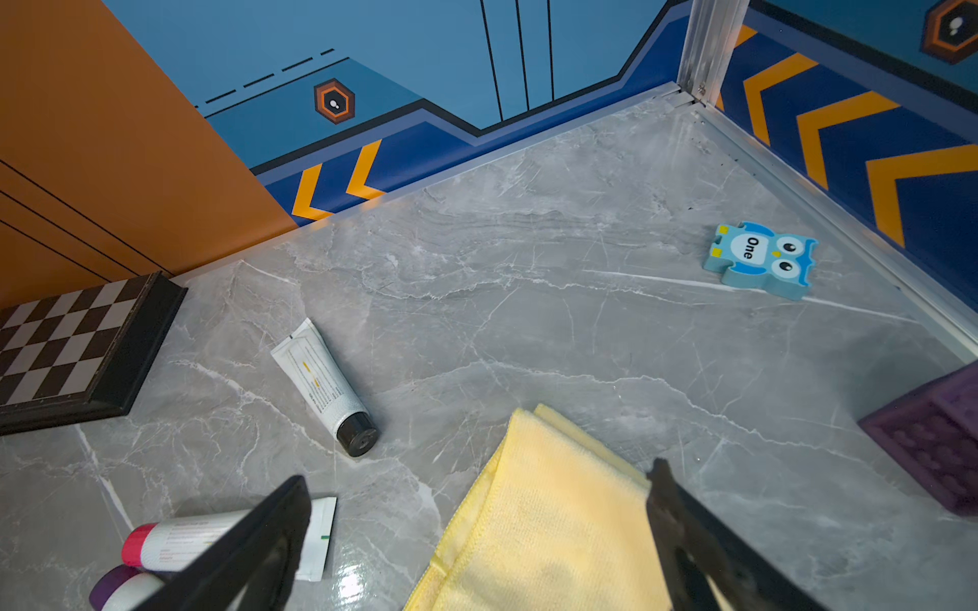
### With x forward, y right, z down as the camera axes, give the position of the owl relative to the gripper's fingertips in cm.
(18.4, 23.4, -7.9)

